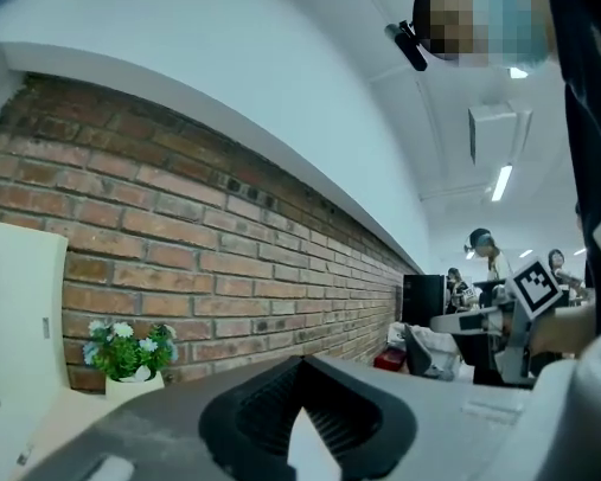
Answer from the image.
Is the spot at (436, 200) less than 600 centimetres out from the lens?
yes
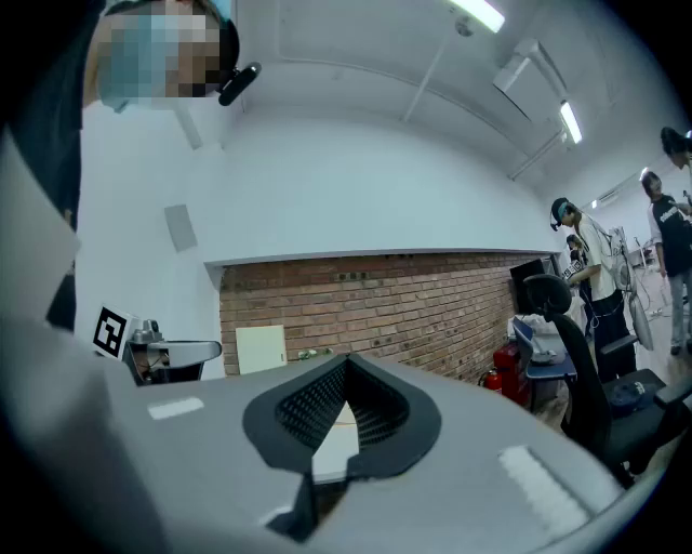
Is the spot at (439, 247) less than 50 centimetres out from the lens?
no
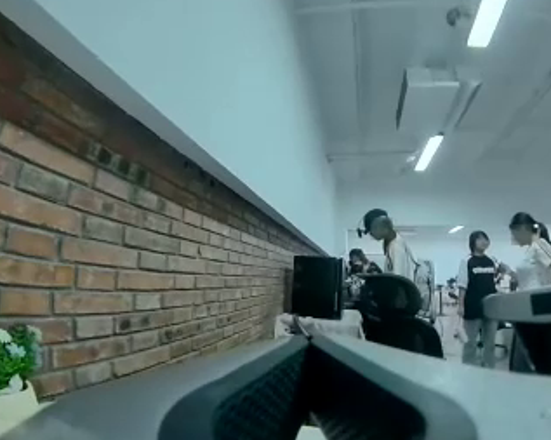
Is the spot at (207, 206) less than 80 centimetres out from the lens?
no
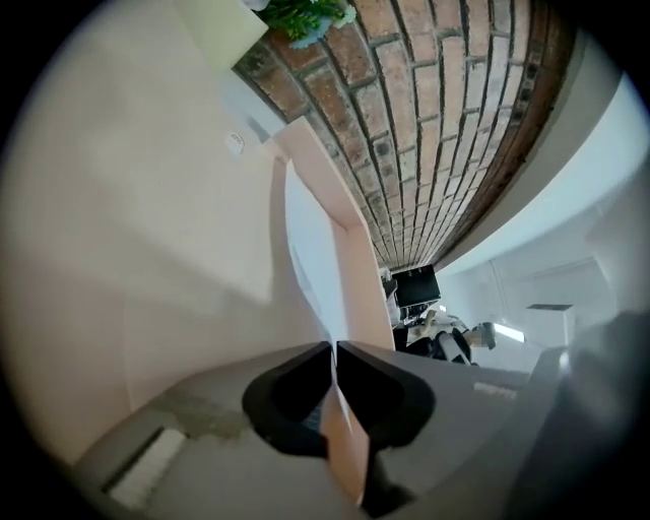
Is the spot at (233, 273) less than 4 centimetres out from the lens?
no
